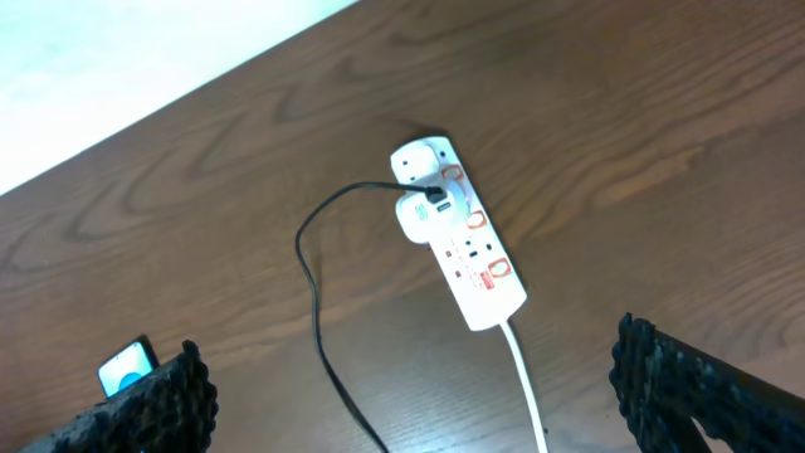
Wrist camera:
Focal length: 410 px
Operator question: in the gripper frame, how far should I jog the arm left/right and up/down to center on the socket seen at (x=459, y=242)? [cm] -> 6.0 cm to the right / 11.8 cm down
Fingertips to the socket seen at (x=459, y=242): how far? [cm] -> 32.9 cm
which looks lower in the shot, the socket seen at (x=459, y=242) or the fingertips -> the fingertips
